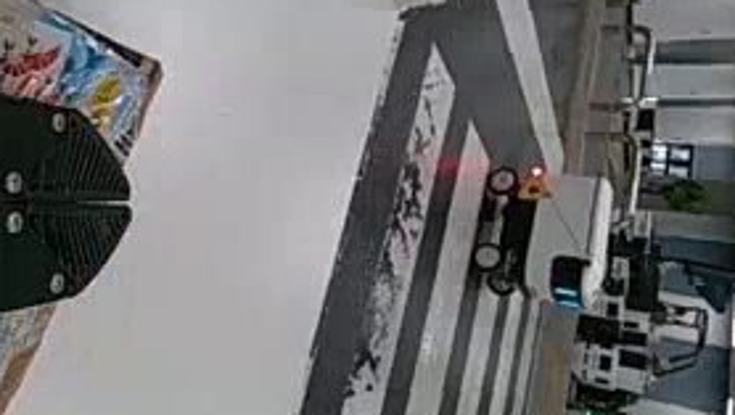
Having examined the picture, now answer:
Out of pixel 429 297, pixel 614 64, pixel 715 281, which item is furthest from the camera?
pixel 614 64

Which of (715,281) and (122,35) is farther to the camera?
(715,281)

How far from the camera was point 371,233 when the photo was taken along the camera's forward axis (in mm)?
2346

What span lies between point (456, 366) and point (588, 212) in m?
1.21

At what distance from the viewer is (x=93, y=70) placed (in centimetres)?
20.1

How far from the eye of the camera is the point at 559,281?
351.7 cm

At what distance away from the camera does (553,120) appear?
5749 millimetres

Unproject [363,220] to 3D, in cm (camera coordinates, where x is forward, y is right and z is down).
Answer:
(226.6, -2.1, 5.1)

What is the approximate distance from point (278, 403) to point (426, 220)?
8.172 ft

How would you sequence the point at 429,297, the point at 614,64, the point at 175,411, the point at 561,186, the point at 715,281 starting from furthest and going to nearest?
the point at 614,64, the point at 715,281, the point at 561,186, the point at 429,297, the point at 175,411

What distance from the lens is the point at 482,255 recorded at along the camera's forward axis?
143.65 inches

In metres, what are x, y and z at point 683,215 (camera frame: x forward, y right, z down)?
(13.251, 6.844, 0.165)

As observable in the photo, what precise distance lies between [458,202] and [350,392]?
4.595 feet

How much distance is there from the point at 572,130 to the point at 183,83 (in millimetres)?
6872

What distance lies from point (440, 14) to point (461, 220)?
1198 millimetres

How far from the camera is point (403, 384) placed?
2.82 m

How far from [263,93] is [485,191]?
3504 millimetres

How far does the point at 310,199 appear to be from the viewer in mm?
457

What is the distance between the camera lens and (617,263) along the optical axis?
840.0 cm

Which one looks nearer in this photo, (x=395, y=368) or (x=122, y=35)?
(x=122, y=35)

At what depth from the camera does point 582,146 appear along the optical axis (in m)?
7.05

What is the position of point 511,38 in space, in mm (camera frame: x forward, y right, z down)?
(4069, 985, -1174)

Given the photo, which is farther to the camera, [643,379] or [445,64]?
[643,379]
